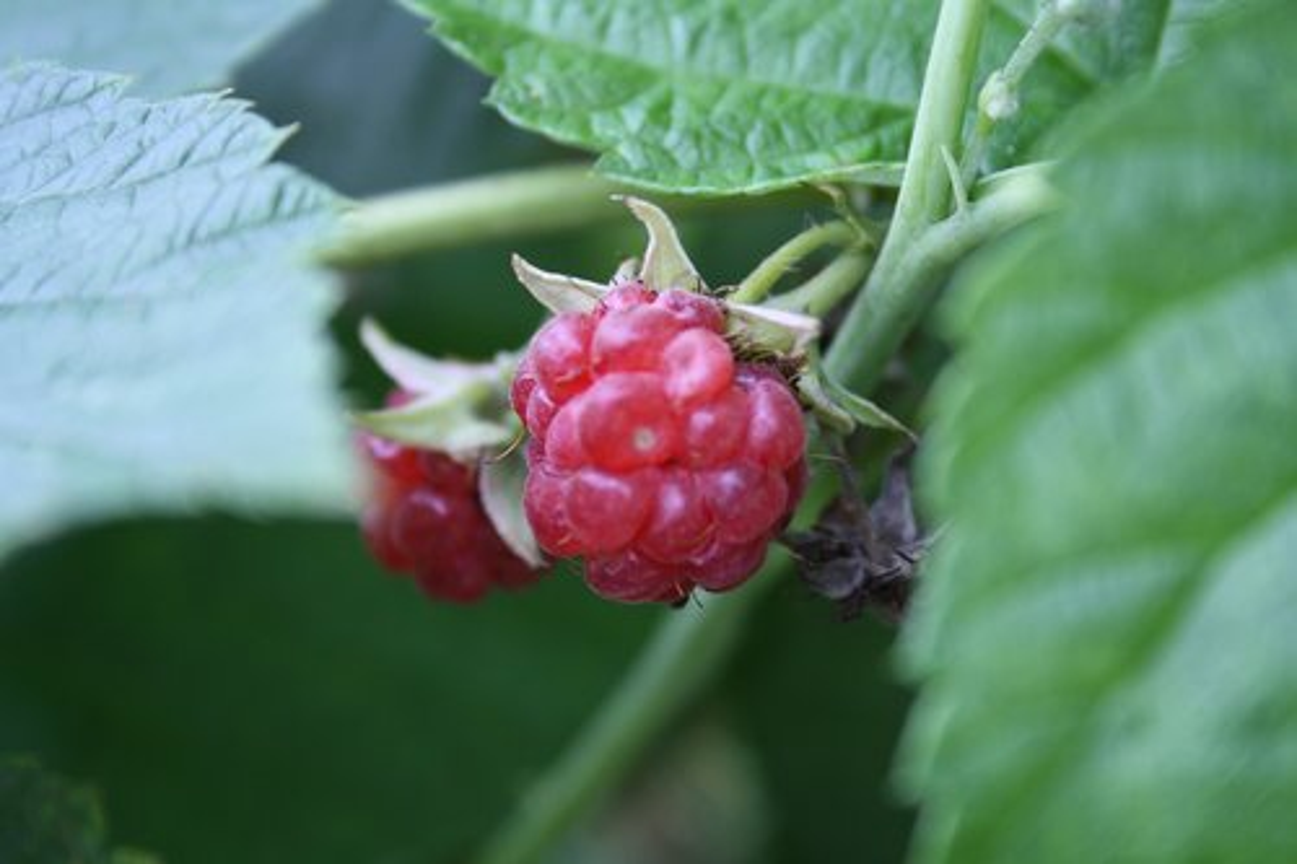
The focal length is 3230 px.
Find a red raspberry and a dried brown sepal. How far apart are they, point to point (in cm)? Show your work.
Red raspberry: pixel (657, 447), depth ≈ 19.0 cm
Dried brown sepal: pixel (865, 546), depth ≈ 20.3 cm
Difference across the image ≈ 1.4 cm
Depth difference = 20.3 - 19.0 = 1.3 cm
Straight-line distance = sqrt(difference across the image^2 + depth difference^2) = sqrt(1.4^2 + 1.3^2) = 1.9 cm
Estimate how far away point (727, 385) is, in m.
0.190
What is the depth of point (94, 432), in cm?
17.0
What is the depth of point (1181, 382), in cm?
16.5
